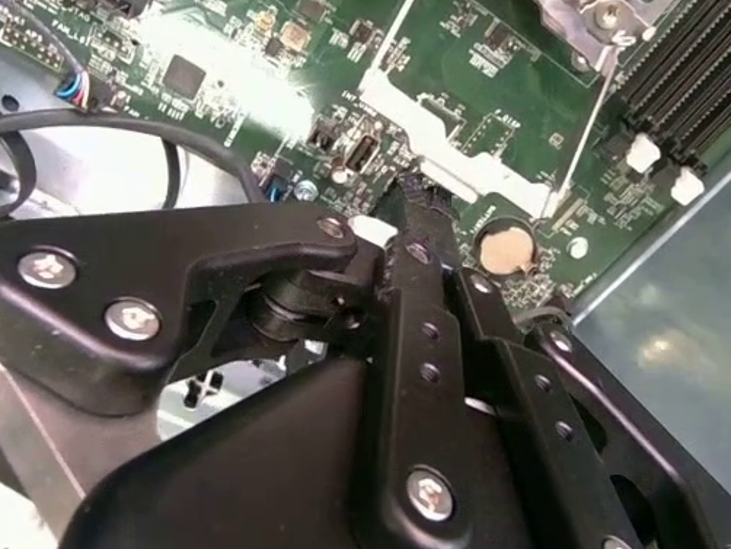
**The surface at <558, 254> and the surface at <108, 13>: which is further from the camera?**
surface at <558, 254>

**The surface at <586, 503> and the surface at <326, 227>: which is further from the camera?**
surface at <326, 227>

**The surface at <533, 42> and the surface at <54, 297>: which is further from the camera?**
surface at <533, 42>

**how far away is the surface at <235, 123> from the camera in this shot
In cm, please.**
18.8

**How far do you reckon the surface at <558, 254> is from the surface at <533, 42>? In cm, please.**
7.8

